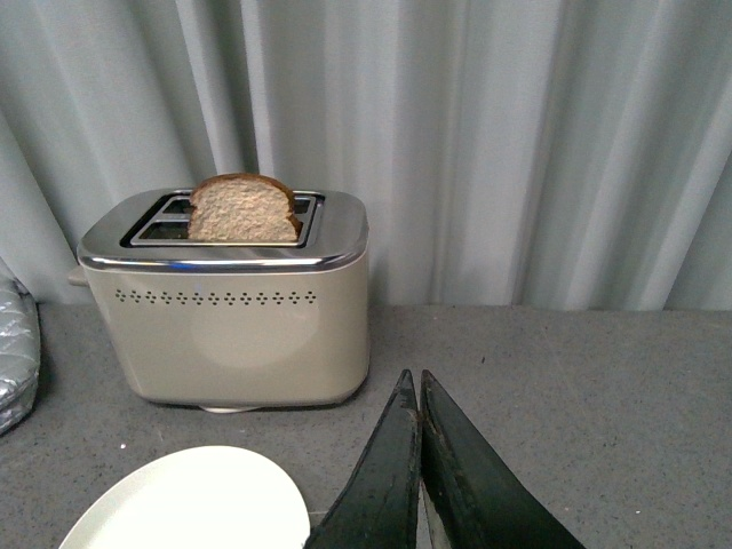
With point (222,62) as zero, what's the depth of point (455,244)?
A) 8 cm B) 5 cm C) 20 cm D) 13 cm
D) 13 cm
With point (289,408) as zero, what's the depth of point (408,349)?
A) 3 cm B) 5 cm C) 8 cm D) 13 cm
C) 8 cm
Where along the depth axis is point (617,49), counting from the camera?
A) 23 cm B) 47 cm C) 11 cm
B) 47 cm
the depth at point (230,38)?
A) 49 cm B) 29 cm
A) 49 cm
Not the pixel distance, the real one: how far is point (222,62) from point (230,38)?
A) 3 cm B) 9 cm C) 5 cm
A) 3 cm
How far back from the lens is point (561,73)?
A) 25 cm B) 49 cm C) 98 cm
B) 49 cm
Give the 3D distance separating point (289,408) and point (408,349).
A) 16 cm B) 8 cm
A) 16 cm
